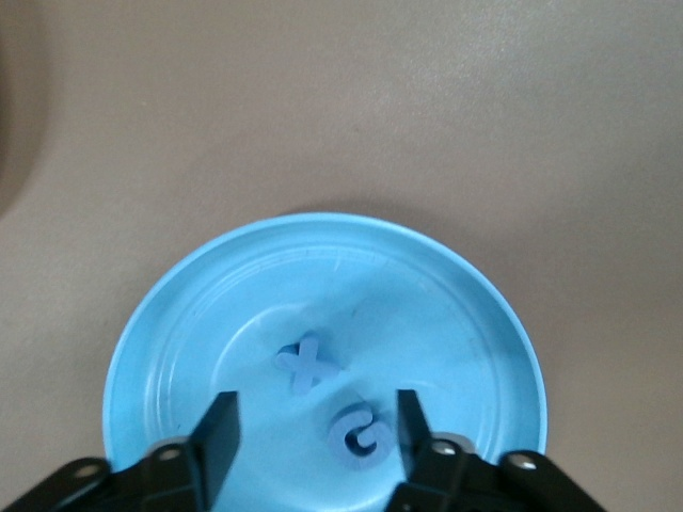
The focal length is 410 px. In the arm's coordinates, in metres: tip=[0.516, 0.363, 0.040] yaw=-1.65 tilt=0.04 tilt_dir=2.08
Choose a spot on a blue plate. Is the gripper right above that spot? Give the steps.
Blue plate: at (397, 314)
Where the gripper would land: (323, 372)
Offset right in the picture ≈ 0.036 m
Offset up in the picture ≈ 0.028 m
Picture right, in the arm's axes = (cos(yaw), sin(yaw)) = (cos(-1.65), sin(-1.65)) = (-0.079, -0.997)
Picture up, in the arm's axes = (-sin(yaw), cos(yaw)) = (0.997, -0.079)
Move = offset right · picture right + offset up · picture up = 0.036 · (-0.079, -0.997) + 0.028 · (0.997, -0.079) = (0.025, -0.038) m
New position = tip + move = (0.516, 0.363) + (0.025, -0.038) = (0.541, 0.325) m
Length of the move = √(0.025² + (-0.038)²) = 0.045 m
Lined up (within 0.02 m)? 0.045 ≥ 0.02, so no
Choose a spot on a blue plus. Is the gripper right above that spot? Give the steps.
Blue plus: at (302, 362)
Where the gripper would land: (323, 372)
Offset right in the picture ≈ -0.009 m
Offset up in the picture ≈ 0.005 m
Picture right, in the arm's axes = (cos(yaw), sin(yaw)) = (cos(-1.65), sin(-1.65)) = (-0.079, -0.997)
Picture up, in the arm's axes = (-sin(yaw), cos(yaw)) = (0.997, -0.079)
Move = offset right · picture right + offset up · picture up = -0.009 · (-0.079, -0.997) + 0.005 · (0.997, -0.079) = (0.006, 0.009) m
New position = tip + move = (0.516, 0.363) + (0.006, 0.009) = (0.522, 0.372) m
Length of the move = √(0.006² + 0.009²) = 0.011 m
Lined up (within 0.02 m)? 0.011 < 0.02, so yes
